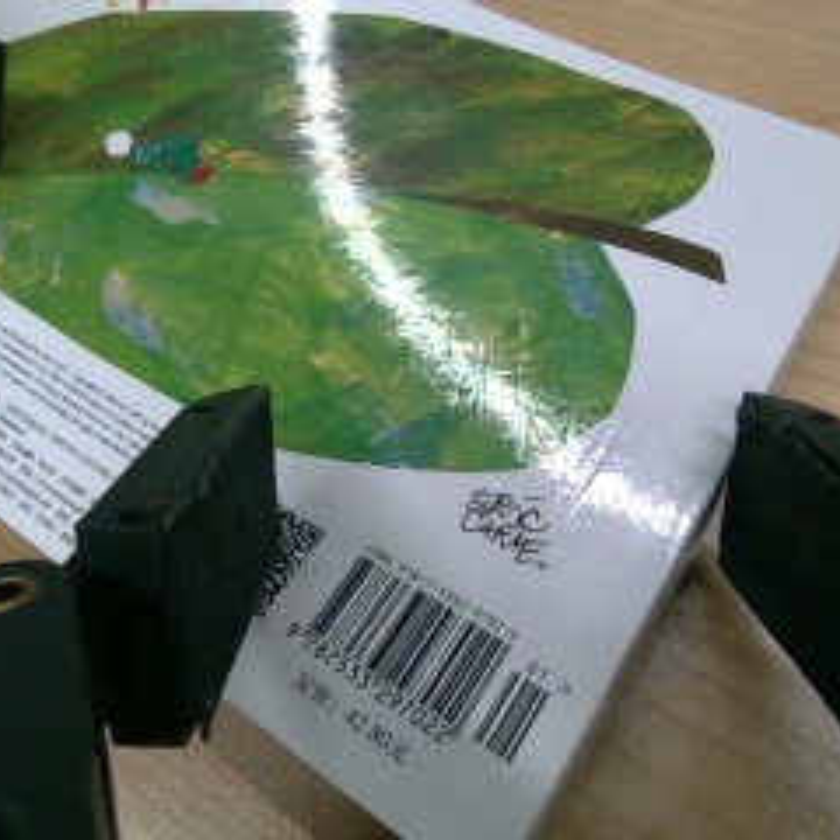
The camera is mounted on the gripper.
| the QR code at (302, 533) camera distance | 9.6 centimetres |
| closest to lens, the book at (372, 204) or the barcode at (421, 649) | the barcode |
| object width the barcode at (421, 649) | 1.1 centimetres |
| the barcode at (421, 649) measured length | 2.1 centimetres |
